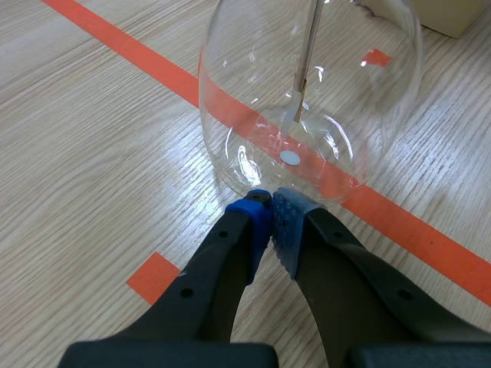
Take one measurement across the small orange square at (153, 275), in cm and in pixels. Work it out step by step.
Real size: about 1.9 cm
Edges: (139, 293), (167, 260)
Size in pixels = sqrt((167 - 139)^2 + (293 - 260)^2) = 43 px
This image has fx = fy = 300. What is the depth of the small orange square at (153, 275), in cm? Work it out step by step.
Distance = focal length * real size / size in pixels = 300 * 1.9 / 43 = 13.3 cm
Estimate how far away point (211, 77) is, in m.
0.21
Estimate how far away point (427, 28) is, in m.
0.24
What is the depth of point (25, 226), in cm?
15.6
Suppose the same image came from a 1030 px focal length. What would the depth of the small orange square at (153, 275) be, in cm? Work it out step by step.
Distance = focal length * real size / size in pixels = 1030 * 1.9 / 43 = 45.5 cm
